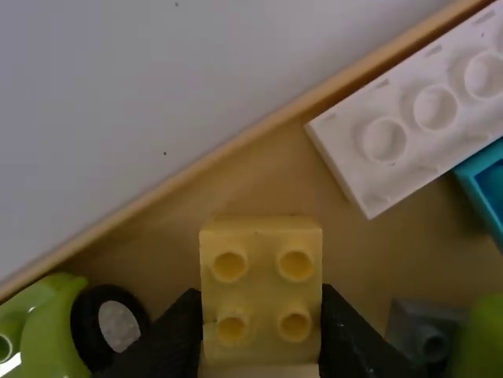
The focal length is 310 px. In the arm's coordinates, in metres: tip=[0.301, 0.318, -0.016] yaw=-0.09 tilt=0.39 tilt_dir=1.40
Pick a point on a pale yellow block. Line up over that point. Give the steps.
Pale yellow block: pixel (261, 261)
Going straight down, the gripper lands at: (259, 303)
Gap right in the picture: about 0.000 m
Gap up in the picture: about 0.017 m
Picture right, in the arm's axes = (cos(yaw), sin(yaw)) = (cos(-0.09), sin(-0.09)) = (0.996, -0.090)
Picture up, in the arm's axes = (-sin(yaw), cos(yaw)) = (0.090, 0.996)
Move = gap right * picture right + gap up * picture up = 0.000 * (0.996, -0.090) + 0.017 * (0.090, 0.996) = (0.002, 0.017) m
New position = tip + move = (0.301, 0.318) + (0.002, 0.017) = (0.303, 0.335) m
Length of the move = sqrt(0.002^2 + 0.017^2) = 0.017 m
Lined up to begin with (within 0.02 m)? 0.017 < 0.02, so yes
